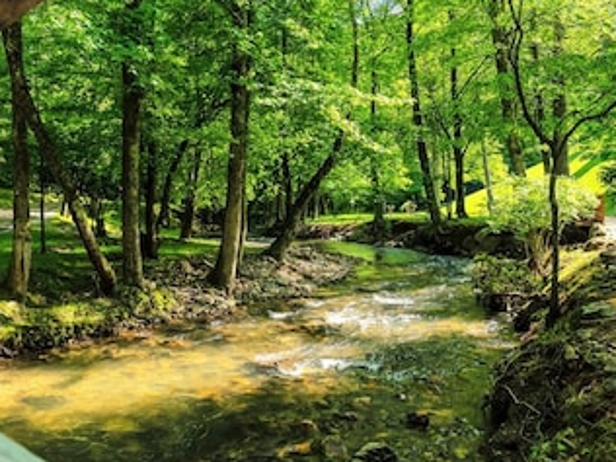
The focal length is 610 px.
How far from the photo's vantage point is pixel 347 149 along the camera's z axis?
16.2 meters

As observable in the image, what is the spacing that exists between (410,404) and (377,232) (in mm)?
19166

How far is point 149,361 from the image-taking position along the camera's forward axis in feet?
28.8

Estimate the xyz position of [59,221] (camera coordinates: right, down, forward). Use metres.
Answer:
(-8.81, -0.35, 21.12)

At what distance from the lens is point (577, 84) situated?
26.8ft

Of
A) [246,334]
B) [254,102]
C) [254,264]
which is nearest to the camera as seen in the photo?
[246,334]

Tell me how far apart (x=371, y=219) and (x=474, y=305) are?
54.8 ft

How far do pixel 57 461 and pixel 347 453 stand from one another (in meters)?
2.75

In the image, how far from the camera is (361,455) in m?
5.73

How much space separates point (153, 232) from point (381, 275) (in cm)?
622

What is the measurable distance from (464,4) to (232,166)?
6.44 metres

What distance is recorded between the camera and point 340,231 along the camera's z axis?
1146 inches

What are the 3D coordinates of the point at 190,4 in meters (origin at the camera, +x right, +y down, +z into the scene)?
(-2.23, -4.27, 11.28)

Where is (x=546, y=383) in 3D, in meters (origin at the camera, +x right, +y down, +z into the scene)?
(2.32, 1.48, 6.11)

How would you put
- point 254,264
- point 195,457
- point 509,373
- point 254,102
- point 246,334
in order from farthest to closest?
point 254,264
point 254,102
point 246,334
point 509,373
point 195,457

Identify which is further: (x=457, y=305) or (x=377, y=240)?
(x=377, y=240)

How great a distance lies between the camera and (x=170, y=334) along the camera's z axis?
1029 centimetres

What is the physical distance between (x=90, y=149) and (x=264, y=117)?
3.86 m

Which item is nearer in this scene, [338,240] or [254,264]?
[254,264]

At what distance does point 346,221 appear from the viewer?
103ft

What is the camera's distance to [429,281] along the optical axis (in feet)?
50.9

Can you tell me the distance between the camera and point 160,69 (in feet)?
35.3

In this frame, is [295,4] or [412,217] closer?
[295,4]
